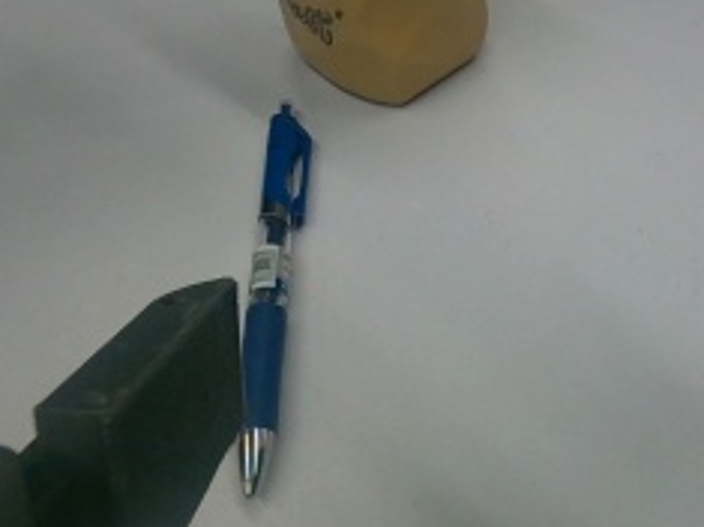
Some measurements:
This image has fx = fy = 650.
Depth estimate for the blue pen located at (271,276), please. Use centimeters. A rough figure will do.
Roughly 20 cm.
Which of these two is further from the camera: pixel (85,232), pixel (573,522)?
My answer is pixel (85,232).
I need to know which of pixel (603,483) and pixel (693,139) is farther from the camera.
That's pixel (693,139).
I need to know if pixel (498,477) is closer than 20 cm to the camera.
yes
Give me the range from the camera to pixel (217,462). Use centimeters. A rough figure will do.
I'd estimate 9 cm.
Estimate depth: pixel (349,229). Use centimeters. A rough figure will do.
Its depth is about 22 cm.
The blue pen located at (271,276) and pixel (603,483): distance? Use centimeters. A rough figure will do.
About 11 cm, straight-line.
